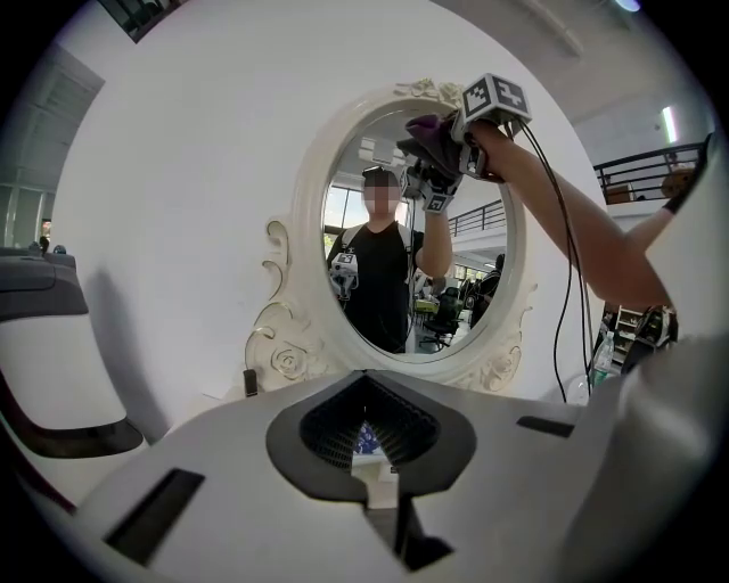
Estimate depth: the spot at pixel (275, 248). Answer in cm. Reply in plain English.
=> That's 24.4 cm.
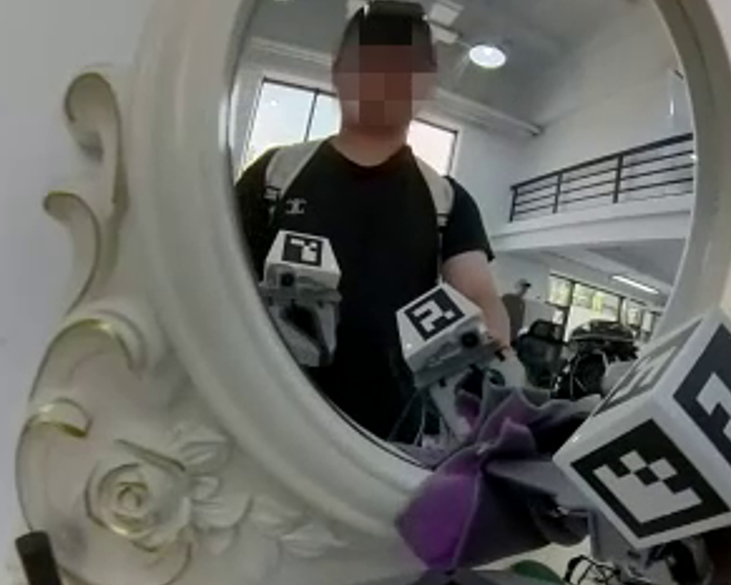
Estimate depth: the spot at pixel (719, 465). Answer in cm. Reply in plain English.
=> That's 8.3 cm.
